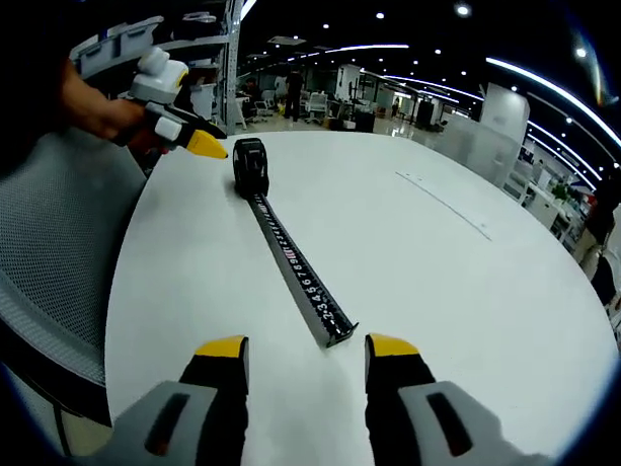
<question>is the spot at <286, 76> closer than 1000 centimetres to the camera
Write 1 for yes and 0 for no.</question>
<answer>1</answer>
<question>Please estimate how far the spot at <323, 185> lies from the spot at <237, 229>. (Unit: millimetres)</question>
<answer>188 millimetres.</answer>
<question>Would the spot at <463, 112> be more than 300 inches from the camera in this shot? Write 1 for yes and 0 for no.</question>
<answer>0</answer>
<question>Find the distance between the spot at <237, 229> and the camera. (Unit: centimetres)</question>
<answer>26.5 centimetres.</answer>
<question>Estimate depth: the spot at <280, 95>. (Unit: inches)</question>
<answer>193.6 inches.</answer>
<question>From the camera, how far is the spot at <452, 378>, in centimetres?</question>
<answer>12.9 centimetres.</answer>
